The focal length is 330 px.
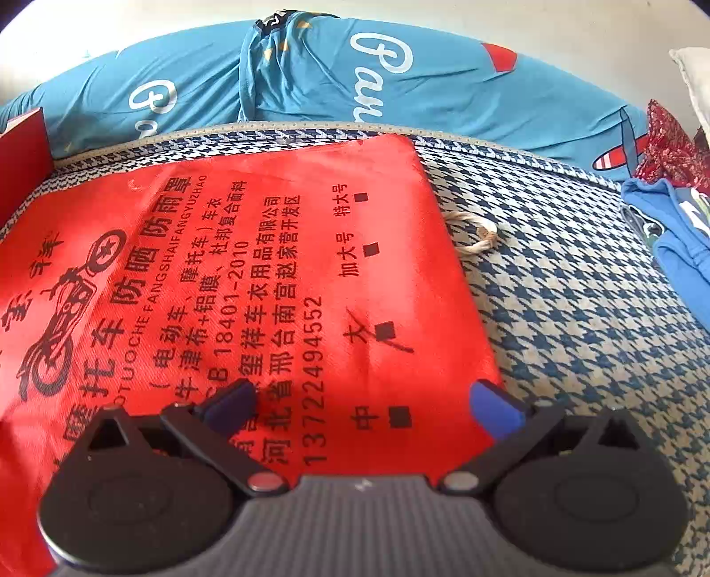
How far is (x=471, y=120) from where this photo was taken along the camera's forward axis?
0.386 meters

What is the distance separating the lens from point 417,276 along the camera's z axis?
0.202 m

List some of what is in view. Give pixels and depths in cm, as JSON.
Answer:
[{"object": "houndstooth bedcover", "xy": [577, 311], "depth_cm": 21.4}]

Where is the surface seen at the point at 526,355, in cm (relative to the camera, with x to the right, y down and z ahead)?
(10.0, 3.0, 18.2)

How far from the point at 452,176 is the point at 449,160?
0.148ft

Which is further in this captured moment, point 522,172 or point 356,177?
point 522,172

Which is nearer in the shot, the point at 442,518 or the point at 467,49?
the point at 442,518

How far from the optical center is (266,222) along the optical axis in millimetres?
238

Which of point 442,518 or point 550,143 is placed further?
point 550,143

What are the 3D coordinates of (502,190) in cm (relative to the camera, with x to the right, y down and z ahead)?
(15.0, -12.5, 31.9)

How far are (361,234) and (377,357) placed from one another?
3.94 inches

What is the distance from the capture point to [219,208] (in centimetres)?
24.3

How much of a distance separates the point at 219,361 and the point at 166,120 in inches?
15.40

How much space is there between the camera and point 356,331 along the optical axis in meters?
0.177

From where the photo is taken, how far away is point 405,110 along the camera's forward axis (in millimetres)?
375

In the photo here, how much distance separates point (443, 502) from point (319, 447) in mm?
96

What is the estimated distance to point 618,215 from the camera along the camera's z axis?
33.8cm

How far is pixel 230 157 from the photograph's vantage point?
291mm
